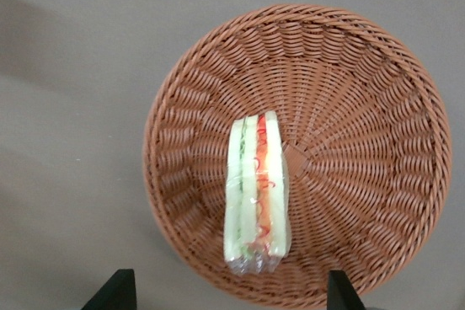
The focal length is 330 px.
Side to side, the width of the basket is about 0.291 metres.
